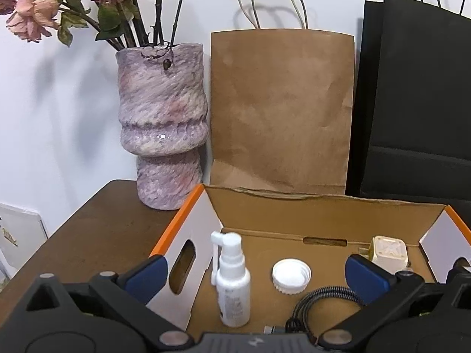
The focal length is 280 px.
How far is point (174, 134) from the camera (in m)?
0.353
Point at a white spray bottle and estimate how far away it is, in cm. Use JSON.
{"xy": [231, 282], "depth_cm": 21.2}
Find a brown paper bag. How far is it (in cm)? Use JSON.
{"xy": [281, 107], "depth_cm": 37.1}
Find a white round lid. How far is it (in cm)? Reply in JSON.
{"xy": [291, 277], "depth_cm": 28.2}
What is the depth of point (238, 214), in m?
0.358
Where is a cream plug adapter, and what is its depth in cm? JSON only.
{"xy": [390, 253], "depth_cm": 28.6}
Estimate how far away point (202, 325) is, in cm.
23.9
